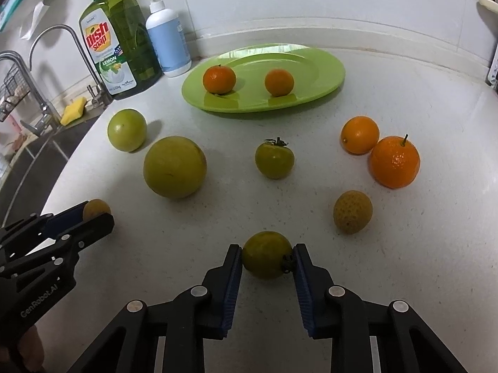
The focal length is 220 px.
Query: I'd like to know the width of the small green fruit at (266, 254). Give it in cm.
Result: Around 2.7 centimeters.
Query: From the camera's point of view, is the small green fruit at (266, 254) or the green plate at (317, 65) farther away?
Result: The green plate.
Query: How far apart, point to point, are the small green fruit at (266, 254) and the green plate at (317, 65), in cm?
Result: Around 27.2 centimeters.
